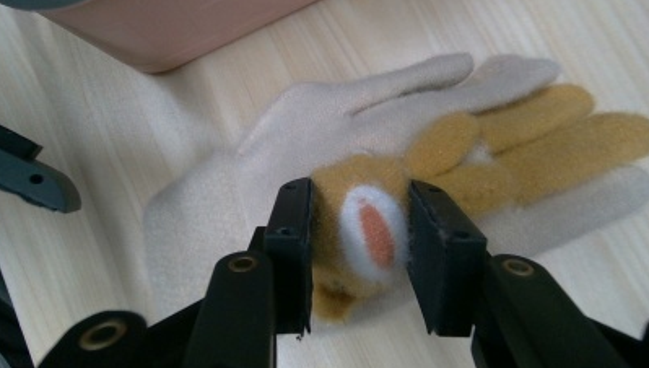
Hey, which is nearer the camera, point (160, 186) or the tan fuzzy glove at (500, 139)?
The tan fuzzy glove at (500, 139).
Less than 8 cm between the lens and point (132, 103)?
Nope.
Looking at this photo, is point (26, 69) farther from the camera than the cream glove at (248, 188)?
Yep.
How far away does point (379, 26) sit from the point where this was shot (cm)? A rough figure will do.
19 cm.
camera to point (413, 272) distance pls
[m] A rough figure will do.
0.08 m.
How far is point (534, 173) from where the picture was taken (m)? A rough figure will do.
0.09 m.
